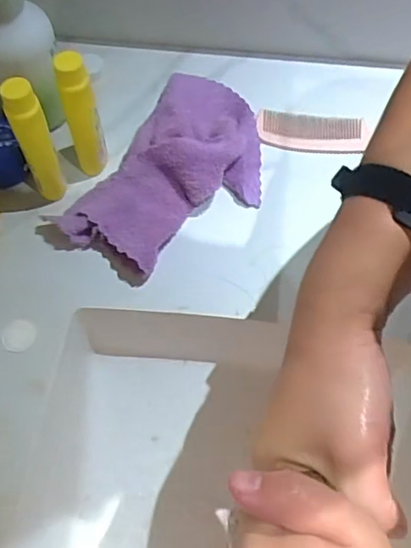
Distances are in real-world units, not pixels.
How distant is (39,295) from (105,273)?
2.48 inches

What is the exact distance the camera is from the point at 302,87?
64.3 centimetres

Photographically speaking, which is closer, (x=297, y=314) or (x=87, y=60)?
(x=297, y=314)

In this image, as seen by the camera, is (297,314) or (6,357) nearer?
(297,314)

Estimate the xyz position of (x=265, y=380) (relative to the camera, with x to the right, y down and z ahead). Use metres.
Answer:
(0.058, 0.104, 0.563)

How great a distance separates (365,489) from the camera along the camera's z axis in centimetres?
29.0

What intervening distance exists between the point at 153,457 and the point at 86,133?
1.054 feet

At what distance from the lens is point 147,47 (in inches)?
26.98

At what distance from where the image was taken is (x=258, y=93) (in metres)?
0.626

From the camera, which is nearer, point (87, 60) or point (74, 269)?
point (74, 269)

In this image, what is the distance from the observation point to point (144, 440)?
56.7 centimetres

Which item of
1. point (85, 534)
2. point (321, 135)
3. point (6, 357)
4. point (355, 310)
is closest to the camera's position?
point (355, 310)

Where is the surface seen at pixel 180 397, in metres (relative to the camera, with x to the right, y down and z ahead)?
(-0.024, 0.121, 0.568)

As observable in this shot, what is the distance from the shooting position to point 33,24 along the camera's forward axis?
525 millimetres

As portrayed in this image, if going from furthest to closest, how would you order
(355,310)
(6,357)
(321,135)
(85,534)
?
(321,135) > (85,534) > (6,357) > (355,310)

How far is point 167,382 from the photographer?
569mm

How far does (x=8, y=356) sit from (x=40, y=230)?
0.127m

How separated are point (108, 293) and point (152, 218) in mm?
83

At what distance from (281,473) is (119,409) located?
0.326 m

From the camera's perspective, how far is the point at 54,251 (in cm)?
54.7

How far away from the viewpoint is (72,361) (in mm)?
563

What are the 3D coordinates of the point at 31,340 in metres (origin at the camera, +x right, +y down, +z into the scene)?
(-0.153, 0.058, 0.505)

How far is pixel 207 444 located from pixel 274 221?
0.228 meters
